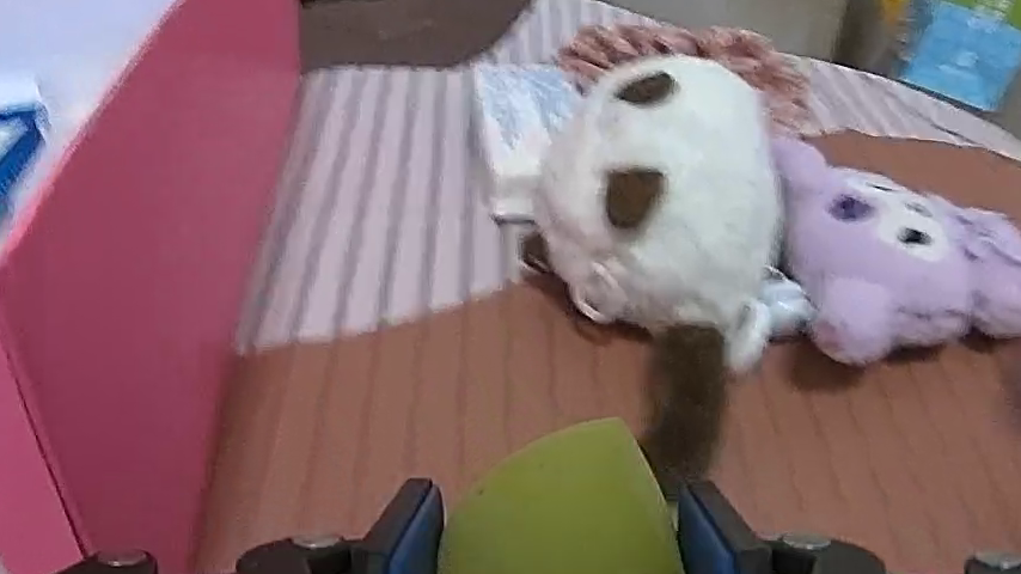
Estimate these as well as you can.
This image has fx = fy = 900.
What would you say the width of the white plush at (x=698, y=260) is? Use a full sentence.
The width across the white plush at (x=698, y=260) works out to 7.1 cm.

What is the distance between the green sponge at (x=558, y=567) and the purple plush at (x=891, y=264), measured point to point? Use a full sentence.
Measured in 3D, the distance from the green sponge at (x=558, y=567) to the purple plush at (x=891, y=264) is 15.4 cm.

